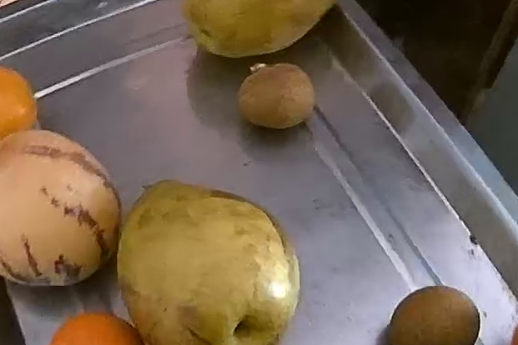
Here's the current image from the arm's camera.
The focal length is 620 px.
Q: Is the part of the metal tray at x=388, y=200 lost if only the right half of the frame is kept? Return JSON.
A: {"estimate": "no"}
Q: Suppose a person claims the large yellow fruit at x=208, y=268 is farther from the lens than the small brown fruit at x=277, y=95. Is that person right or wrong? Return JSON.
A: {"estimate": "wrong"}
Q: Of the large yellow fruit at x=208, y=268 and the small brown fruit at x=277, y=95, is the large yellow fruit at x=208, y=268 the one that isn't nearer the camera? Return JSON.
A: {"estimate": "no"}
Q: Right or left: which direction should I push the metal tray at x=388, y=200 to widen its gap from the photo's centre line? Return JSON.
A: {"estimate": "right"}
